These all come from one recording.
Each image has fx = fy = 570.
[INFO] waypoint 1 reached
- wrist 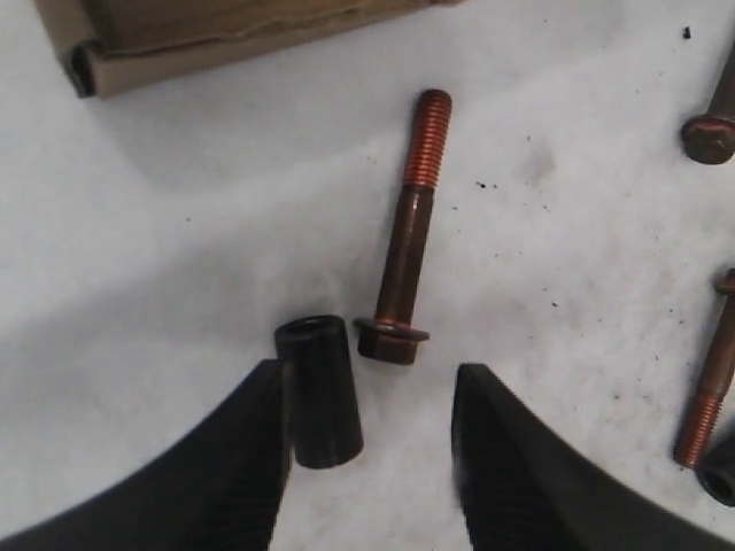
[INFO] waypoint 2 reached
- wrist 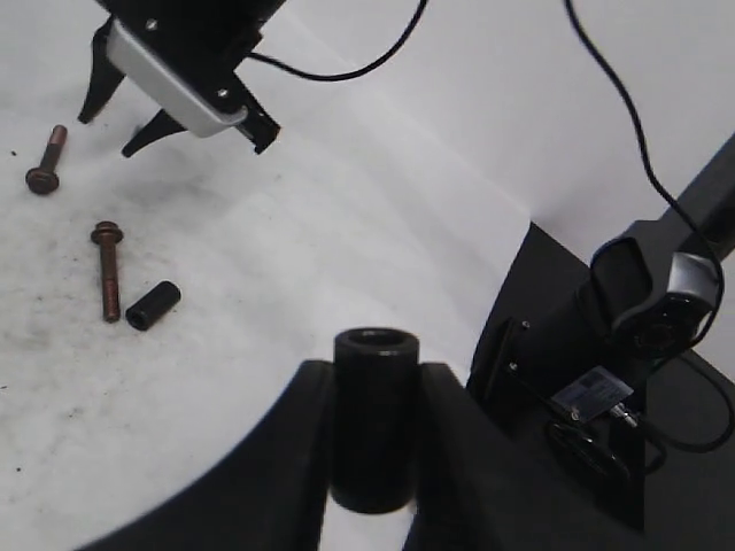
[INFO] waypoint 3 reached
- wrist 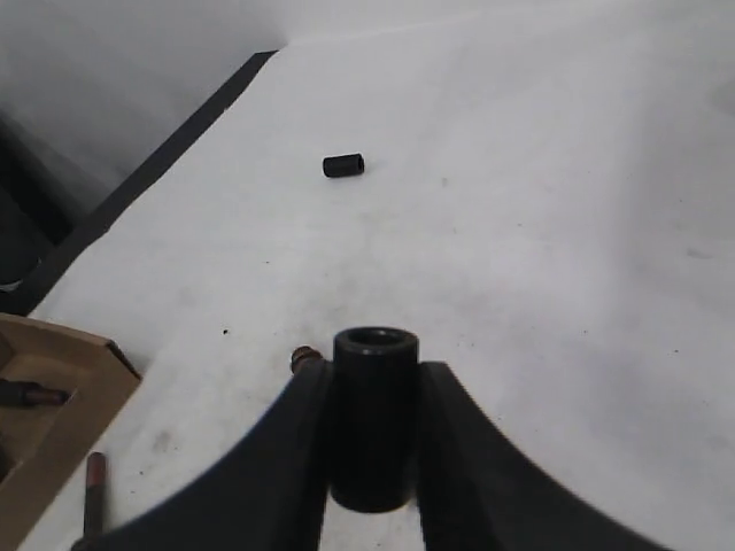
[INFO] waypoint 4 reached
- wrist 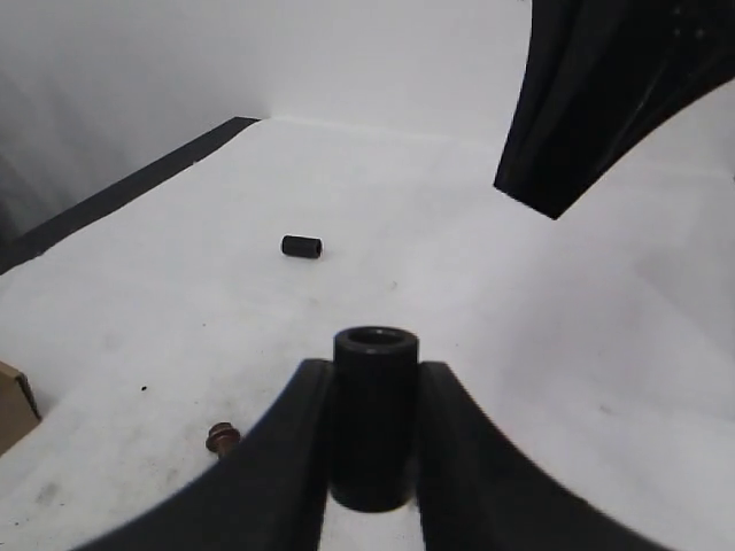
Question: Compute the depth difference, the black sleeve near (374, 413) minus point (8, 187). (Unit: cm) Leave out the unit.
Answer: -109.3

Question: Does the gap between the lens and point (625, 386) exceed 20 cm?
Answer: Yes

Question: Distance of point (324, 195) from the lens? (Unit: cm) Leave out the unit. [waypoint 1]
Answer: 14.6

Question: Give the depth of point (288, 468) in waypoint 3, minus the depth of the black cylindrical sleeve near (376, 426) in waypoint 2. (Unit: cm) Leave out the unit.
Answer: -3.1

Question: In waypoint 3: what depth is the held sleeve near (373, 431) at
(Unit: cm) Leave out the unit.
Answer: 10.7

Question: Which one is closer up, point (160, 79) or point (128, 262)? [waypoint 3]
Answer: point (128, 262)

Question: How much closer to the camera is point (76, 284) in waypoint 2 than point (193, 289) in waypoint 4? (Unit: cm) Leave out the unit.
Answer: 11.9

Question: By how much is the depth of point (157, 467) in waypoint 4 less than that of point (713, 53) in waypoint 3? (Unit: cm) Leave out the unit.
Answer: 12.3

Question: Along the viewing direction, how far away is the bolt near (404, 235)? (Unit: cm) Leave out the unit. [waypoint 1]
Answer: 14.8

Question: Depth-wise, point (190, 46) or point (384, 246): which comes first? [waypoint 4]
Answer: point (384, 246)

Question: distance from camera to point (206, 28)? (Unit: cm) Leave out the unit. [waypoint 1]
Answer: 13.0

